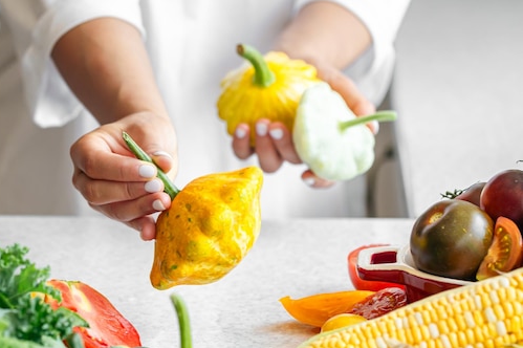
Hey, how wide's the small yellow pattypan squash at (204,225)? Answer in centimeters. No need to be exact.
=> 11 cm
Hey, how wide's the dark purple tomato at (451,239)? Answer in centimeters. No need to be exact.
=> 6 cm
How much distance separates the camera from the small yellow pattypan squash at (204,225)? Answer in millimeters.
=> 980 mm
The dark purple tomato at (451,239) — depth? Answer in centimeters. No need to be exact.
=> 96 cm
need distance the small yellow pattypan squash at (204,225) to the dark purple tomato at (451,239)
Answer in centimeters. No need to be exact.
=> 16 cm
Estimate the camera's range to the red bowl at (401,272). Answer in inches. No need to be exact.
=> 40 in
